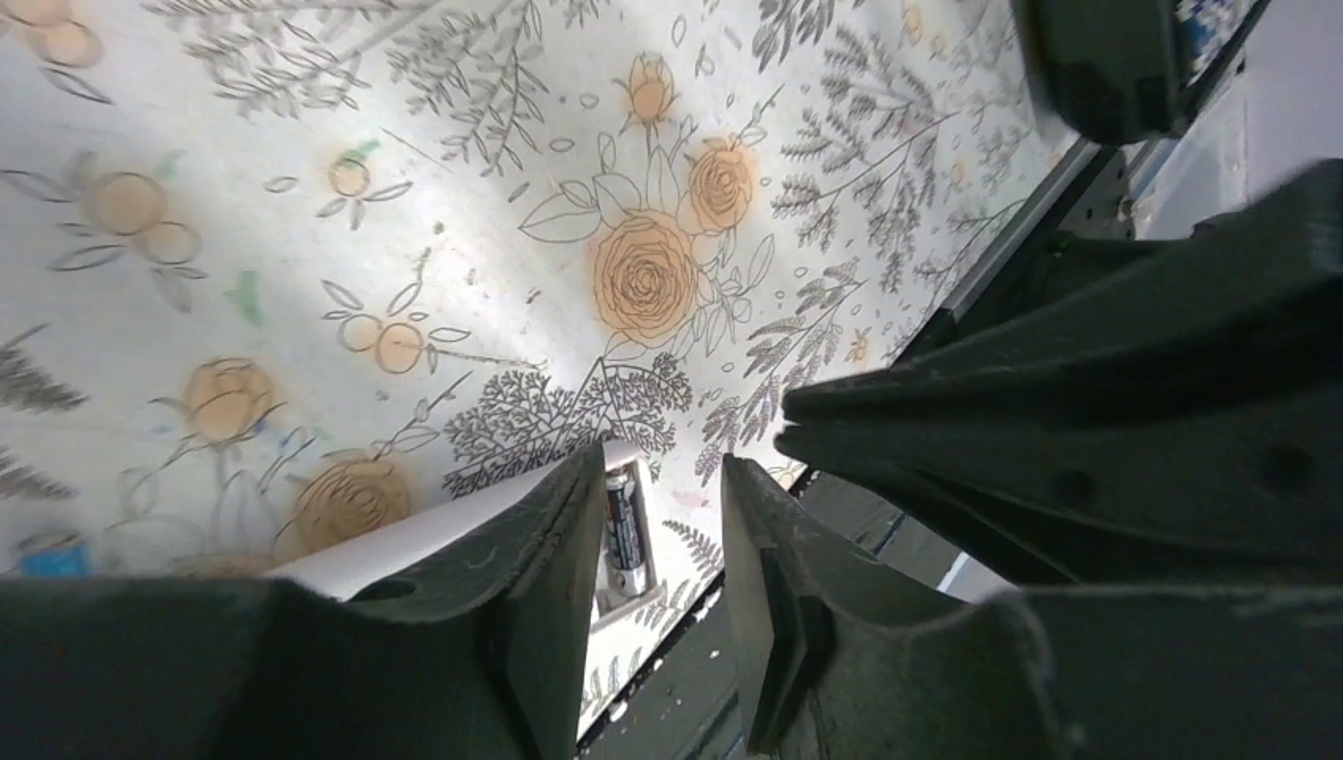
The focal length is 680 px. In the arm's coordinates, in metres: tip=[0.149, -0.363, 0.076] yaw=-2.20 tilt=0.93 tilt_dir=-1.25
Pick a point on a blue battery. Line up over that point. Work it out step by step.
Blue battery: at (53, 553)
Spot straight below the gripper: (536, 423)
Error right in the image ≈ -0.107 m
Error up in the image ≈ -0.014 m
Image right, in the arm's axes = (cos(yaw), sin(yaw)) = (cos(-2.20), sin(-2.20)) = (-0.589, -0.808)
Image up, in the arm's axes = (-sin(yaw), cos(yaw)) = (0.808, -0.589)
Move = error right × image right + error up × image up = -0.107 × (-0.589, -0.808) + (-0.014) × (0.808, -0.589) = (0.052, 0.095) m
New position = tip + move = (0.149, -0.363) + (0.052, 0.095) = (0.201, -0.268) m
Length of the move = √(0.052² + 0.095²) = 0.108 m
Lined up already (within 0.02 m)? 0.108 ≥ 0.02, so no
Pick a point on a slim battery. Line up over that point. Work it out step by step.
Slim battery: at (627, 562)
Spot straight below the gripper: (536, 423)
Error right in the image ≈ 0.026 m
Error up in the image ≈ -0.048 m
Image right, in the arm's axes = (cos(yaw), sin(yaw)) = (cos(-2.20), sin(-2.20)) = (-0.589, -0.808)
Image up, in the arm's axes = (-sin(yaw), cos(yaw)) = (0.808, -0.589)
Move = error right × image right + error up × image up = 0.026 × (-0.589, -0.808) + (-0.048) × (0.808, -0.589) = (-0.054, 0.007) m
New position = tip + move = (0.149, -0.363) + (-0.054, 0.007) = (0.095, -0.356) m
Length of the move = √((-0.054)² + 0.007²) = 0.054 m
Lined up already (within 0.02 m)? 0.054 ≥ 0.02, so no
